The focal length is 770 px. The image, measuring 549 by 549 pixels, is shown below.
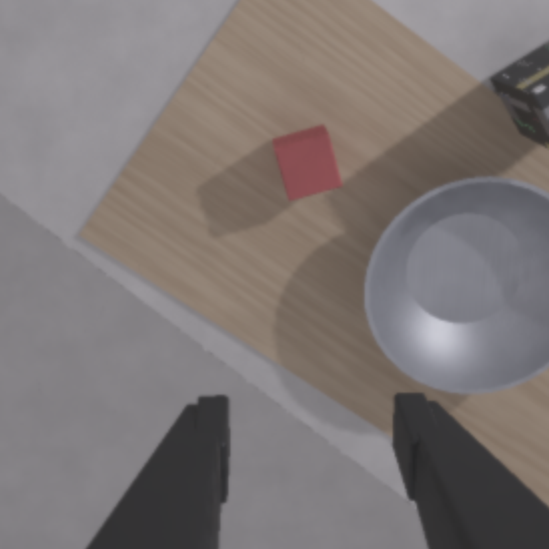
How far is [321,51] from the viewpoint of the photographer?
447mm

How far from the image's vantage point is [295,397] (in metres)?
0.53

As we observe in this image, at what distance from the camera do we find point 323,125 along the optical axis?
45.9 cm

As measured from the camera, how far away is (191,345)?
1192 millimetres

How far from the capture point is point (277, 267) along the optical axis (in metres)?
0.49

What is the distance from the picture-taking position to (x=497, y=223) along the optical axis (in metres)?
0.48
